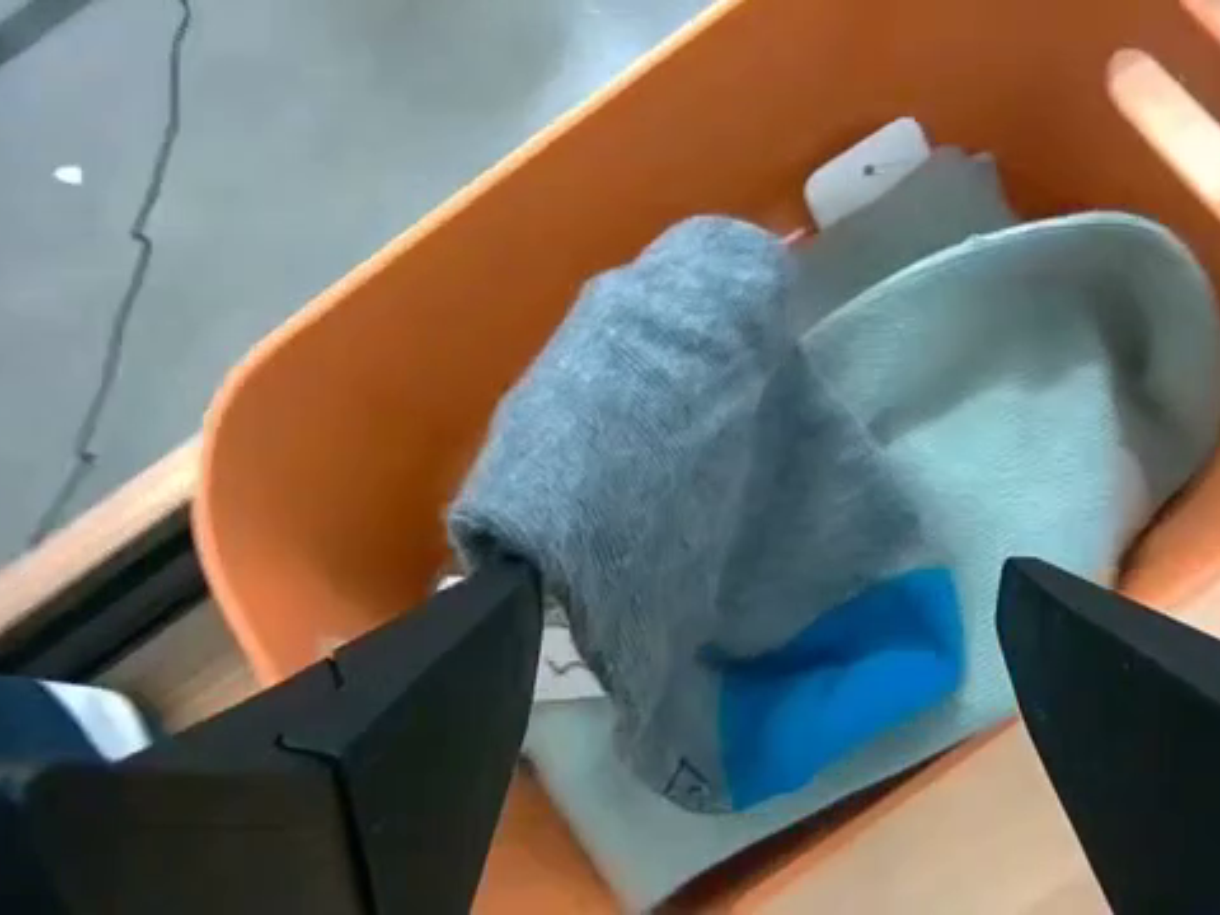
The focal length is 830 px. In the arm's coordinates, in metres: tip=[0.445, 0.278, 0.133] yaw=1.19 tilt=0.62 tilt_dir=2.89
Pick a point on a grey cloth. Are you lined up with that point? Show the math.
Grey cloth: pixel (682, 479)
Going straight down, the gripper lands at: (774, 628)
Gap right in the image ≈ -0.014 m
Gap up in the image ≈ 0.020 m
Image right, in the arm's axes = (cos(yaw), sin(yaw)) = (cos(1.19), sin(1.19)) = (0.372, 0.928)
Image up, in the arm's axes = (-sin(yaw), cos(yaw)) = (-0.928, 0.372)
Move = gap right × image right + gap up × image up = -0.014 × (0.372, 0.928) + 0.020 × (-0.928, 0.372) = (-0.024, -0.006) m
New position = tip + move = (0.445, 0.278) + (-0.024, -0.006) = (0.421, 0.272) m
Distance to move = √((-0.024)² + (-0.006)²) = 0.025 m
Lined up (within 0.02 m)? 0.025 ≥ 0.02, so no
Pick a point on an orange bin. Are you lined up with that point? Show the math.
Orange bin: pixel (354, 405)
Going straight down, the gripper lands at: (774, 628)
Gap right in the image ≈ -0.082 m
Gap up in the image ≈ 0.045 m
Image right, in the arm's axes = (cos(yaw), sin(yaw)) = (cos(1.19), sin(1.19)) = (0.372, 0.928)
Image up, in the arm's axes = (-sin(yaw), cos(yaw)) = (-0.928, 0.372)
Move = gap right × image right + gap up × image up = -0.082 × (0.372, 0.928) + 0.045 × (-0.928, 0.372) = (-0.072, -0.059) m
New position = tip + move = (0.445, 0.278) + (-0.072, -0.059) = (0.373, 0.219) m
Distance to move = √((-0.072)² + (-0.059)²) = 0.093 m
Lined up (within 0.02 m)? 0.093 ≥ 0.02, so no
